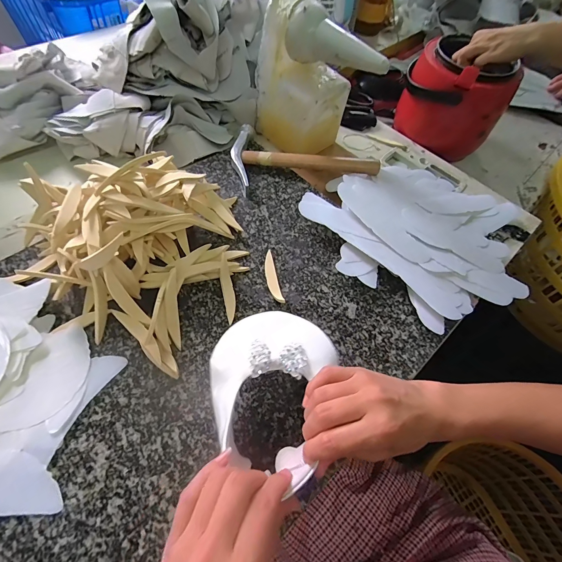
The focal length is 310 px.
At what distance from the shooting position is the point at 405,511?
0.398 meters

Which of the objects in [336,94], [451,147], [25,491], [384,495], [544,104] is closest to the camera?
[25,491]

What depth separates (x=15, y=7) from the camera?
98.0cm

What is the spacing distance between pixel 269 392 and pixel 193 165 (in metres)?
0.382

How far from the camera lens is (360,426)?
234 mm

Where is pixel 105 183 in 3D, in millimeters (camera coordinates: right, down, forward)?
(-193, -107, 339)

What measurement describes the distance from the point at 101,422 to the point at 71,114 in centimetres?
47.5

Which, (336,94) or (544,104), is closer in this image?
(336,94)

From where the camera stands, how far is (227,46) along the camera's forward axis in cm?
55.3

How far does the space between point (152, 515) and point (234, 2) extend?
82.4cm

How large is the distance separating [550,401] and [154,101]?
0.684m

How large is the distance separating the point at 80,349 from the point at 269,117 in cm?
44.9

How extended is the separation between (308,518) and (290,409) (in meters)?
0.181

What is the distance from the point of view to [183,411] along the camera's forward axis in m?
0.321

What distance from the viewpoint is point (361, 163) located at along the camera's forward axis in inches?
19.68

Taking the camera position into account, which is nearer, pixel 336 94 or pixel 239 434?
pixel 239 434

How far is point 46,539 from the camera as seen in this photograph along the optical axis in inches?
10.36

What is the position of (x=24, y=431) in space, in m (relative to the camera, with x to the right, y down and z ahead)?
(-0.246, 0.144, 0.297)

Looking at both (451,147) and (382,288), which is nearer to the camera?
(382,288)

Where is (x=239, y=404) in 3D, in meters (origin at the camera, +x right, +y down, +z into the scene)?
(-0.044, 0.131, 0.329)

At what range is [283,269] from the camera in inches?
16.47

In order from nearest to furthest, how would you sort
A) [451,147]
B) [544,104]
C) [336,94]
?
[336,94]
[451,147]
[544,104]

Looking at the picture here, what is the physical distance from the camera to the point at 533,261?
0.721m
